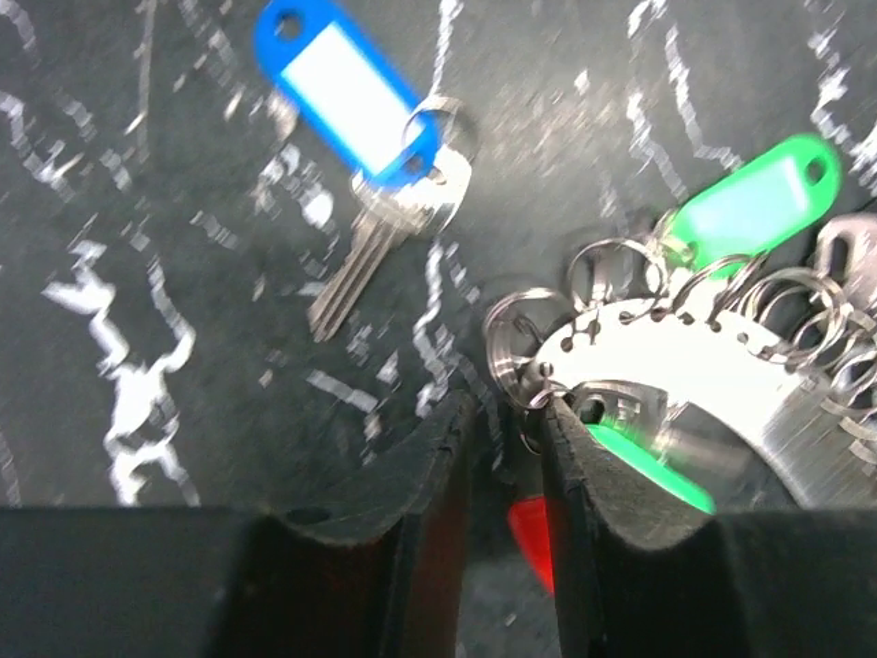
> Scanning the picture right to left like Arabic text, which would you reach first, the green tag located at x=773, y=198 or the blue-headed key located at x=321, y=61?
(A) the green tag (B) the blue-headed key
A
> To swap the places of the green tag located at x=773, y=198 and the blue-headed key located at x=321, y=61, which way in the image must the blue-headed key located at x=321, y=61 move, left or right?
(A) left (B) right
B
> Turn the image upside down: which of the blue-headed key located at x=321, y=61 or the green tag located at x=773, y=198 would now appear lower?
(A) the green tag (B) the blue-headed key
B
